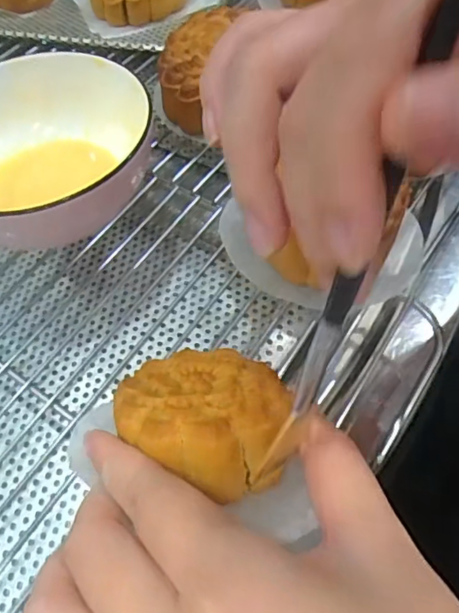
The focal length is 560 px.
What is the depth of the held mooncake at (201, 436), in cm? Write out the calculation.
Edges: (116, 390), (259, 484)
True size ≈ 6.0 cm
Apparent size = √((259 − 116)² + (484 − 390)²) = 171 px
Depth = focal length × true size ÷ apparent size = 560 × 6.0 ÷ 171 = 19.6 cm
